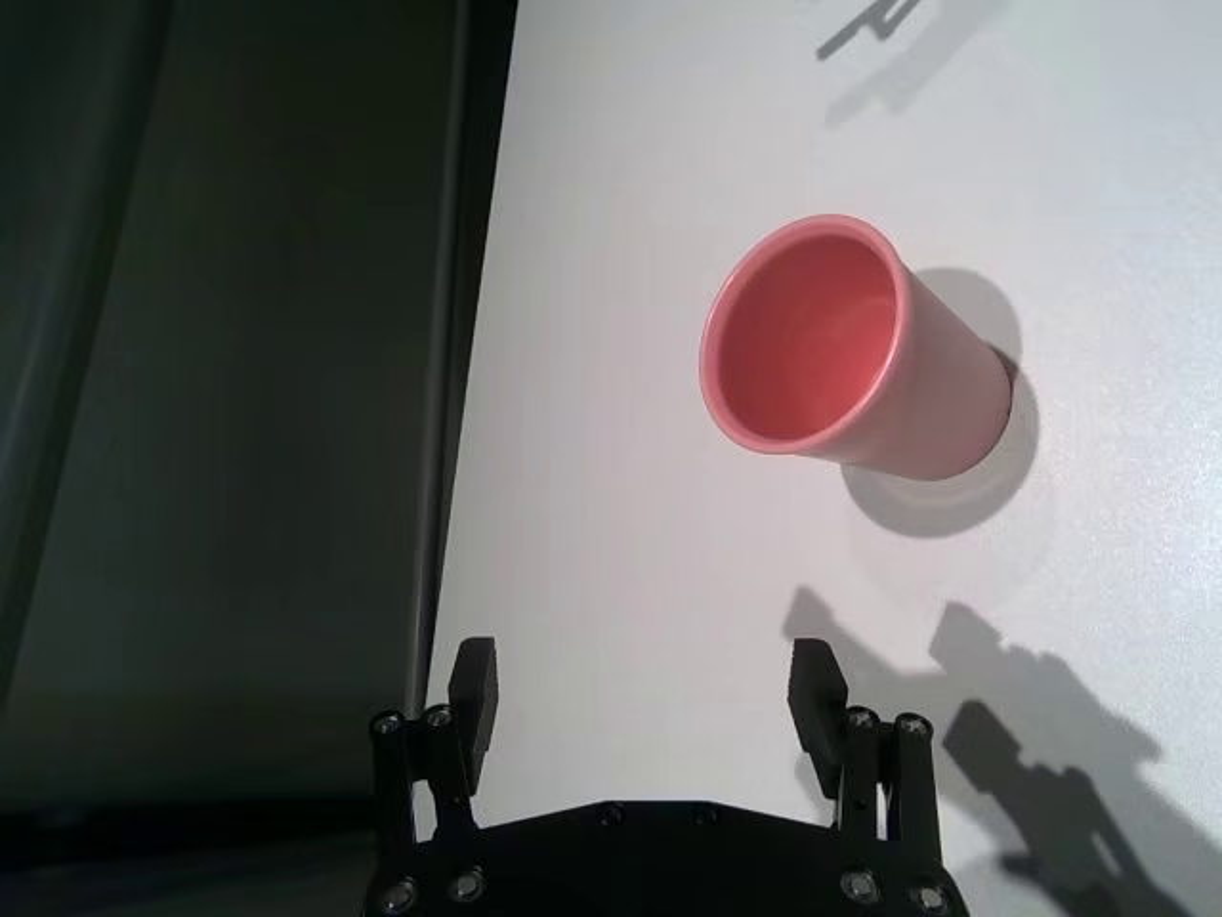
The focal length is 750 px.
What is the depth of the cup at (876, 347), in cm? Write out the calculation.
Real size: about 10.2 cm
Opposite edges: (706, 318), (1015, 371)
Size in the image = sqrt((1015 - 706)^2 + (371 - 318)^2) = 314 px
Distance from the camera = focal length * real size / size in the image = 750 * 10.2 / 314 = 24.4 cm
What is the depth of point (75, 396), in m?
0.579
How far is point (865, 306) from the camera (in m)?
0.232
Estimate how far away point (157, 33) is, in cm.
70.8
